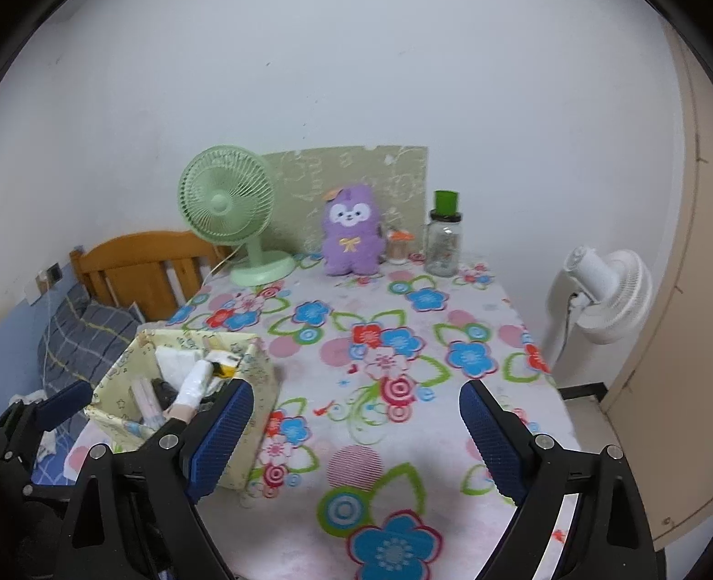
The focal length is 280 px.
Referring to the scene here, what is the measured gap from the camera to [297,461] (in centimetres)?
25.8

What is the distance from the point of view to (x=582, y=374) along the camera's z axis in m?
0.933

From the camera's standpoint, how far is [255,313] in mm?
518

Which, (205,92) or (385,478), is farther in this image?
(205,92)

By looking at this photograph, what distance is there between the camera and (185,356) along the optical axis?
0.969ft

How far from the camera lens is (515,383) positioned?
0.331m

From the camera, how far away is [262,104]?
576mm

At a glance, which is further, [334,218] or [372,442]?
[334,218]

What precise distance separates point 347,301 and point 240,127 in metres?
0.541

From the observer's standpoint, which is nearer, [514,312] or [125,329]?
[514,312]

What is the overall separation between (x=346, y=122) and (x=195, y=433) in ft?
2.279

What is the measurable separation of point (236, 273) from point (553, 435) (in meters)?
0.704

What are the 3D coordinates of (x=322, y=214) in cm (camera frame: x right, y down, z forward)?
(-8.9, -19.8, 71.8)

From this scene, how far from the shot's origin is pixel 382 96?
55.6cm

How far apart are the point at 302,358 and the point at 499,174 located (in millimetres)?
637

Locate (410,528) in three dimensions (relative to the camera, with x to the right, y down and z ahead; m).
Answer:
(0.050, 0.218, 0.186)

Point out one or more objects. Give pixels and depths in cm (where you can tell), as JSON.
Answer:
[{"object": "small cup", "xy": [398, 247], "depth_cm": 65.2}, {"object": "green lid", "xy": [446, 203], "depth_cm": 54.1}, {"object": "purple plush toy", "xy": [353, 233], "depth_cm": 61.0}, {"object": "white floor fan", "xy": [604, 299]}, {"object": "yellow patterned fabric box", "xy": [249, 372], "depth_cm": 26.4}, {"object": "green desk fan", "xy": [228, 208], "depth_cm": 49.0}]

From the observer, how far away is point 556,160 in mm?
561
